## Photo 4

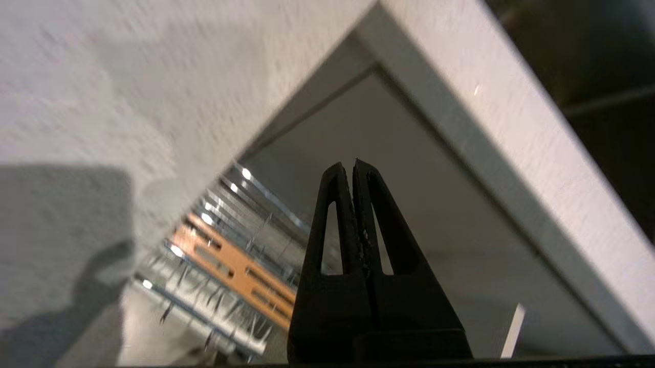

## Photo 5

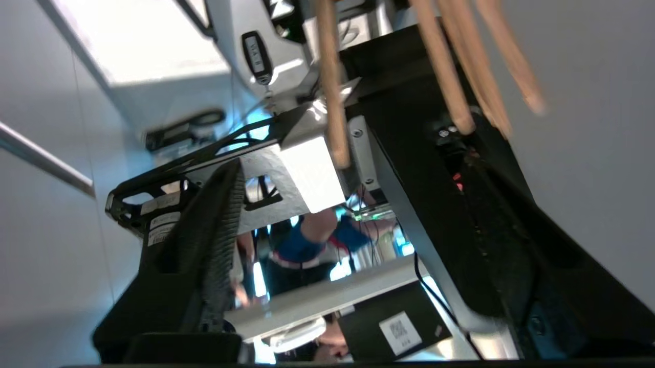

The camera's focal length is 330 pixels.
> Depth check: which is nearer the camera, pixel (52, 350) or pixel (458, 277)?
pixel (458, 277)
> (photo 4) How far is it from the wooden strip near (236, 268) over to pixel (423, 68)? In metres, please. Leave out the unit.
0.341
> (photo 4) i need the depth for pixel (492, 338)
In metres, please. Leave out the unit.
0.386
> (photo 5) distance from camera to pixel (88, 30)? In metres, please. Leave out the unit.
0.819
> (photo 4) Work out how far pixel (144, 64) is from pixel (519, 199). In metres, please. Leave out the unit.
0.336
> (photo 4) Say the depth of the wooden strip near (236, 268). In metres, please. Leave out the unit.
0.454
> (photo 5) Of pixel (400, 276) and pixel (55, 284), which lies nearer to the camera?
pixel (55, 284)
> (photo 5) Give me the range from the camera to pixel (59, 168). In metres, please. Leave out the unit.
0.533
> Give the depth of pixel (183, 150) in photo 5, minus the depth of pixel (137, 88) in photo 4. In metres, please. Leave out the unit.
1.199
